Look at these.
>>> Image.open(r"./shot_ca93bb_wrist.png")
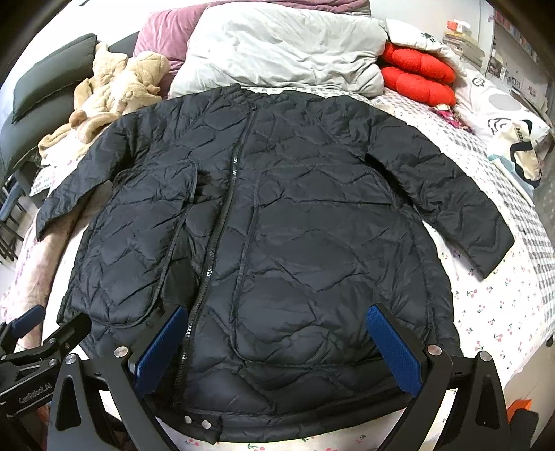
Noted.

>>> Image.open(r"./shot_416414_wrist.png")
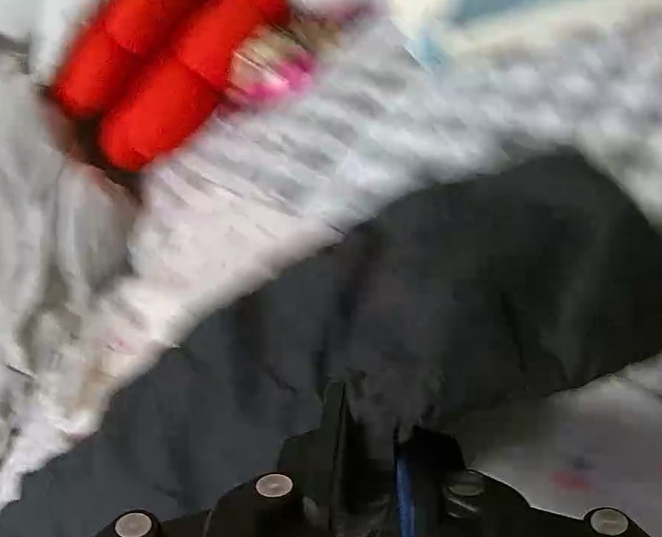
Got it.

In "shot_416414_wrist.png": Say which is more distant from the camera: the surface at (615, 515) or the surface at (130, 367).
the surface at (130, 367)
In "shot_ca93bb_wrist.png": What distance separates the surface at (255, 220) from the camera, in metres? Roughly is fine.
0.31 m
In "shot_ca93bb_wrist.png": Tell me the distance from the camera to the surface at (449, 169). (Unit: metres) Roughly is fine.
0.30 m
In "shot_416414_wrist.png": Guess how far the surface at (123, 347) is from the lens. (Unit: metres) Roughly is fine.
0.41 m
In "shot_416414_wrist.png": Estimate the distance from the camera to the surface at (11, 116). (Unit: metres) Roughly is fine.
0.59 m
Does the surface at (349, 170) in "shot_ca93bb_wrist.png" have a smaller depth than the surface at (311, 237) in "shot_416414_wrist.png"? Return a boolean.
false
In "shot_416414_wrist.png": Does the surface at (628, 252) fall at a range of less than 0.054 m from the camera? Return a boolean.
false
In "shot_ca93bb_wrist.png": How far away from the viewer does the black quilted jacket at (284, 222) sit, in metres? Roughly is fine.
0.30 m
